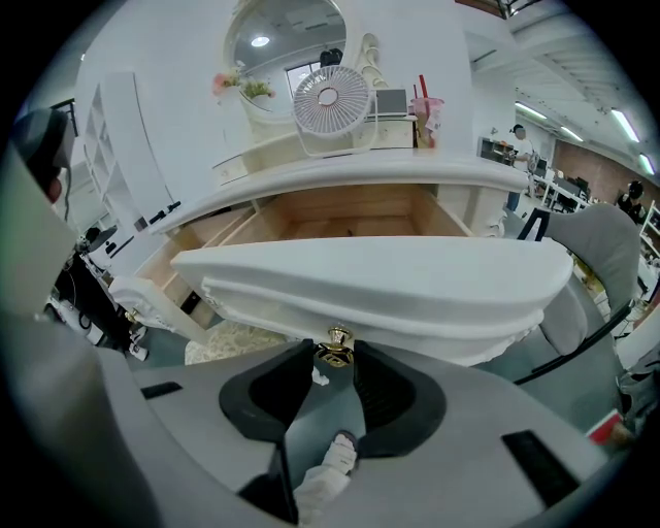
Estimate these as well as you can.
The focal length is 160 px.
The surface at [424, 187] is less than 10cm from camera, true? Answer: No.
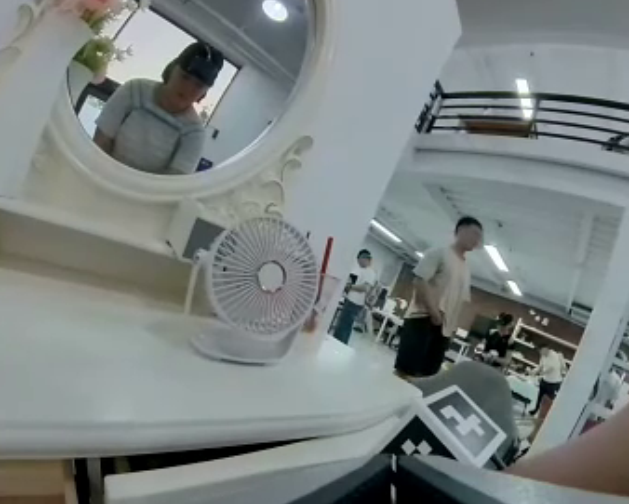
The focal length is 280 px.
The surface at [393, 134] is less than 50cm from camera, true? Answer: No.
